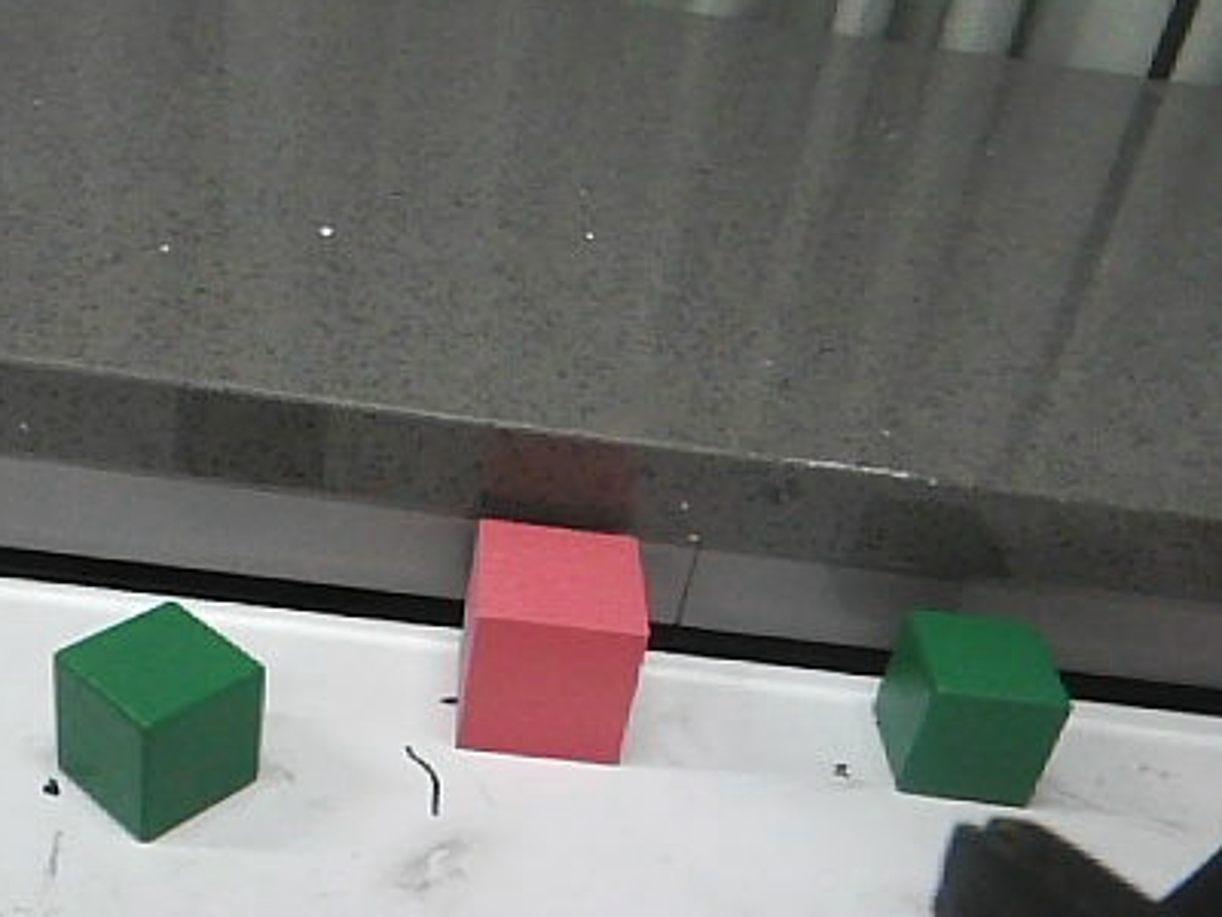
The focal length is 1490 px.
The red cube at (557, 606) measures 6.0cm across.
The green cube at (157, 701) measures 7.4cm across.
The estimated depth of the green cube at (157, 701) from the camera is 46.2cm.
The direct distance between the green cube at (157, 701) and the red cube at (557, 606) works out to 13.8cm.
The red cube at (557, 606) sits 51.0cm from the camera.
